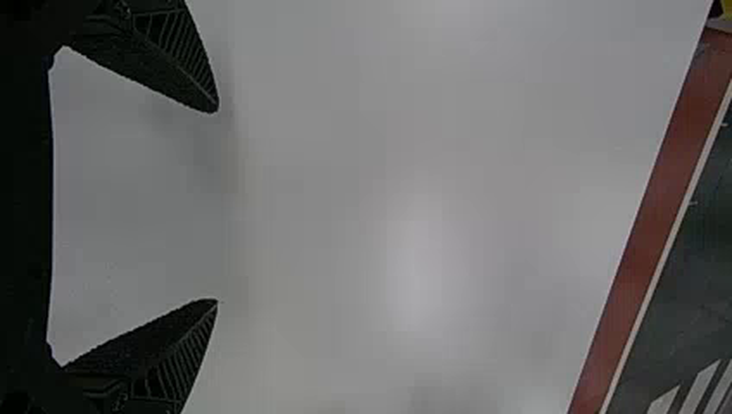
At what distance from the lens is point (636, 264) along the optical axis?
2.37 meters

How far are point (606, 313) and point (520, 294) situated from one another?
8.268 feet

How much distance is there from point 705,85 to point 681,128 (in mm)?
254

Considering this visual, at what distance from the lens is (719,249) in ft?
9.60

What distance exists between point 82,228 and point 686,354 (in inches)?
182.83

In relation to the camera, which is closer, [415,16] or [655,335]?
[415,16]

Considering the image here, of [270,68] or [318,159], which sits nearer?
[270,68]

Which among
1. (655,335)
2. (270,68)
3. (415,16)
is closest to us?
(270,68)

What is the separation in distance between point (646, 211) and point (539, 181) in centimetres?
239.9

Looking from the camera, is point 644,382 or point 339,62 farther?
point 644,382

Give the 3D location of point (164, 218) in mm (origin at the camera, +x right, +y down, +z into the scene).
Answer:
(-110, 7, 203)

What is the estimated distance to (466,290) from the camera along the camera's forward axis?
1.136 ft

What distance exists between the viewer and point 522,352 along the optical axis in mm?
435

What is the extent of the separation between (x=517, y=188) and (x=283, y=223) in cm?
21.0

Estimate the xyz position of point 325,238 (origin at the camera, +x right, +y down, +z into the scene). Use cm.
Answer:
(-2.8, 2.3, 25.5)

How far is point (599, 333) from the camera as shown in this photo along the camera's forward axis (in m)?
2.46

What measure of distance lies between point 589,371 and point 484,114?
2986 mm

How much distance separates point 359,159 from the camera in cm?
24.7

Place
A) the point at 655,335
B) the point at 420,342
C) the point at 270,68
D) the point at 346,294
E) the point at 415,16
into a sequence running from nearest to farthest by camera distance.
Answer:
the point at 270,68 < the point at 415,16 < the point at 346,294 < the point at 420,342 < the point at 655,335

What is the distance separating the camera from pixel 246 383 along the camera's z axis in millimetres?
265

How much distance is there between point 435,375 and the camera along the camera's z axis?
1.212 ft

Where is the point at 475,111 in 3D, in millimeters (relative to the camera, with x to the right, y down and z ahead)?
(82, -70, 279)

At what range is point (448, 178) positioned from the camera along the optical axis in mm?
289
